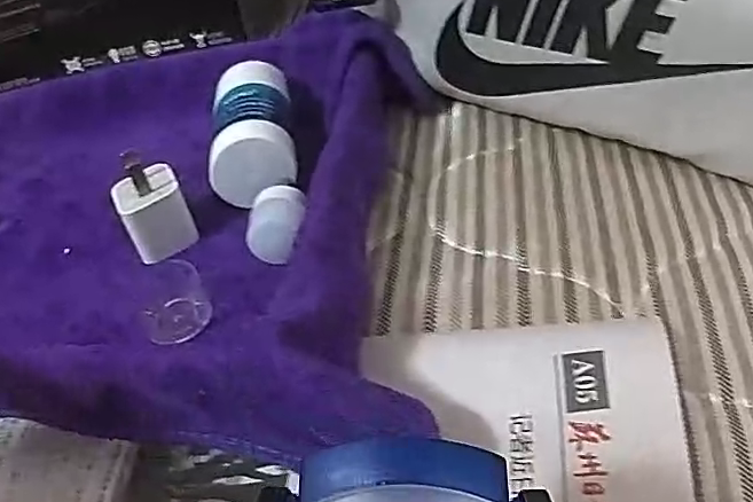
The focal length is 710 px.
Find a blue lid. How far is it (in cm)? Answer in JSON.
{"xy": [374, 462], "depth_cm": 11.4}
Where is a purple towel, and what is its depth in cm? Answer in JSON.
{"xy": [30, 328], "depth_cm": 26.4}
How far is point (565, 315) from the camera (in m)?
0.235
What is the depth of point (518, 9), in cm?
25.6
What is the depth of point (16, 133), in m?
0.365
